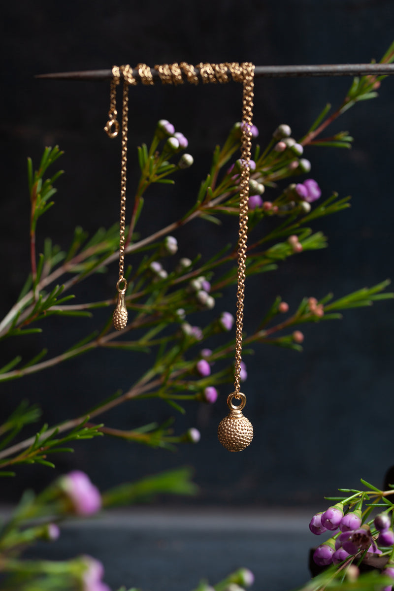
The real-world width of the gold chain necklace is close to 39 millimeters.
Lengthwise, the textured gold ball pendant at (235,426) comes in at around 18 millimeters.
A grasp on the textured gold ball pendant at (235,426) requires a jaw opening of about 11 millimeters.
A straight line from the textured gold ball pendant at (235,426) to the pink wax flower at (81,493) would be 107 millimeters long.
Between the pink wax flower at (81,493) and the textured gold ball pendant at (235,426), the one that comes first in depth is the pink wax flower.
